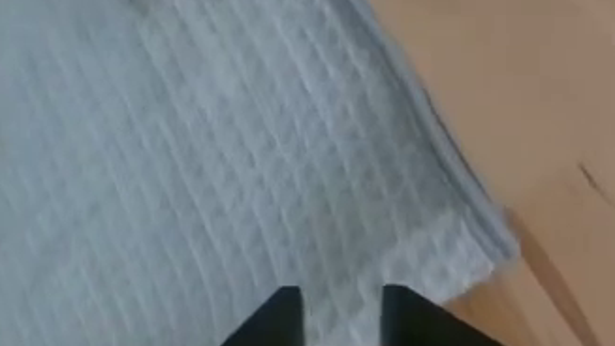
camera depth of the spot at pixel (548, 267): 153 mm.
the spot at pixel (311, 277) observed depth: 170 mm.
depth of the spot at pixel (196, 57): 187 mm.
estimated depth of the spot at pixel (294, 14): 179 mm.
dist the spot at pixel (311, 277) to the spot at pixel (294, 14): 76 mm.
